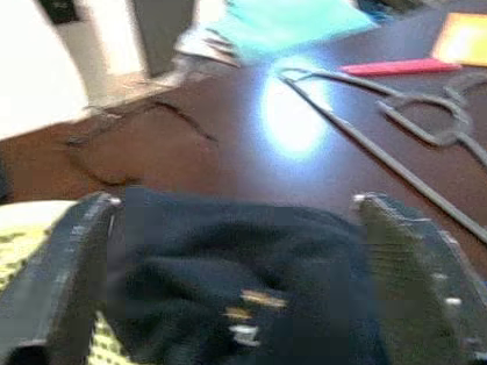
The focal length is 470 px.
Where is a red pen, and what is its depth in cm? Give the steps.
Position in the image: (428, 64)
Opposite edges: (343, 71), (456, 63)
Span in pixels = √((456 - 343)² + (71 - 63)²) = 113 px
Real span ≈ 12.5 cm
Depth = focal length · real span / span in pixels = 470 · 12.5 / 113 = 52.0 cm
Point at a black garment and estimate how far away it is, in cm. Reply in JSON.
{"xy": [185, 262], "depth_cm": 22.8}
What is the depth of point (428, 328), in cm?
7.6
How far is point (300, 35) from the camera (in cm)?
78.3
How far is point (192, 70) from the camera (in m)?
0.862
